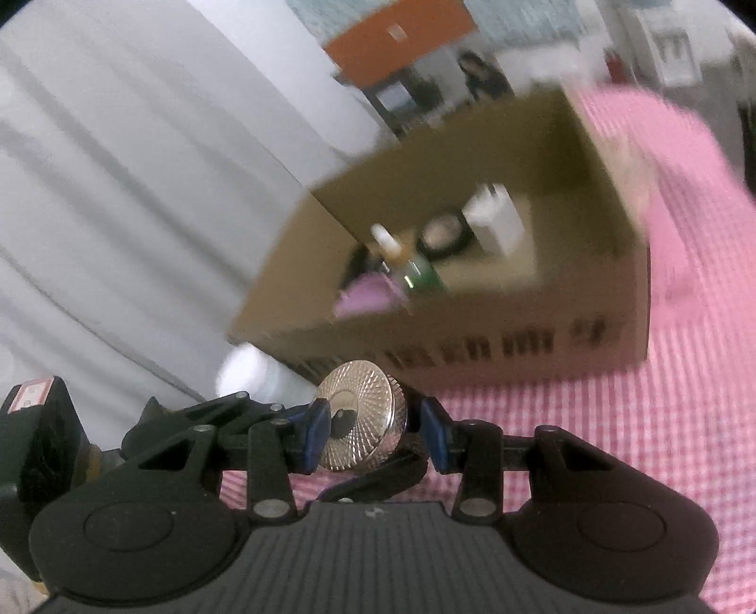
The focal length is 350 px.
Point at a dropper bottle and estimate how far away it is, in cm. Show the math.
Pixel: (410, 269)
Edge pixels: (389, 271), (414, 251)
Apparent span = √((414 - 389)² + (271 - 251)²) = 32 px
Actual span ≈ 2.5 cm
Distance = focal length · actual span / apparent span = 350 · 2.5 / 32 = 27.3 cm
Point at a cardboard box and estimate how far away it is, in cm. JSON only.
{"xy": [562, 308], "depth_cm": 15.0}
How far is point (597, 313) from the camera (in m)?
0.15
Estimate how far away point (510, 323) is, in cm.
17.1
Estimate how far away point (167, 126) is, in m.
1.00
